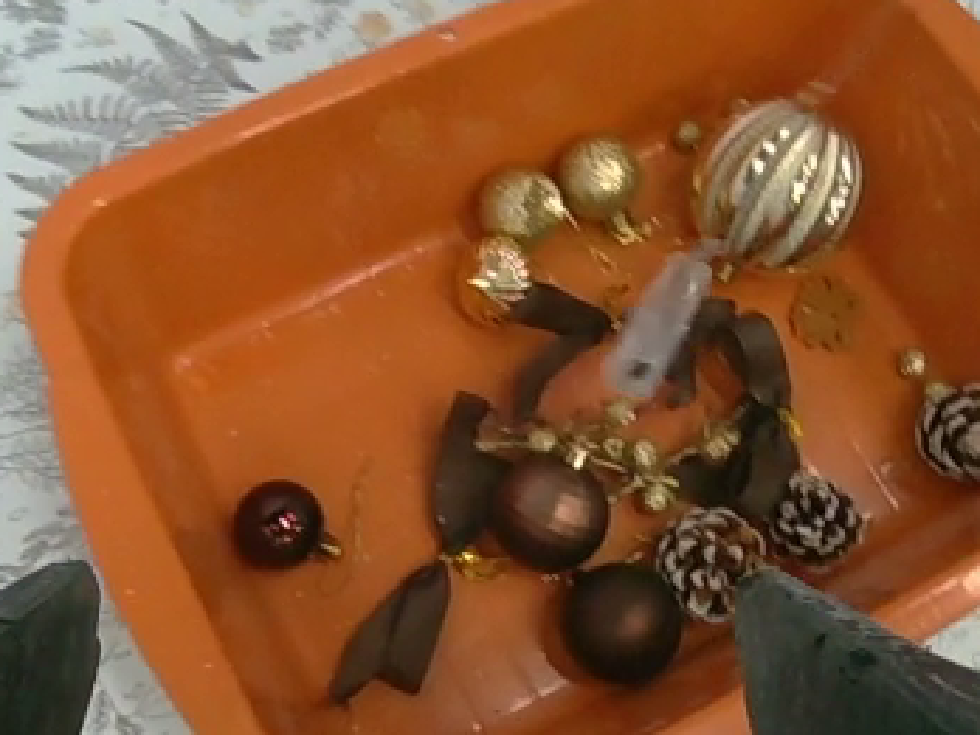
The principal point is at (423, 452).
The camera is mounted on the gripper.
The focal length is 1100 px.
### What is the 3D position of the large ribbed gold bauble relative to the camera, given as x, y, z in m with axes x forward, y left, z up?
0.454, -0.147, 0.112

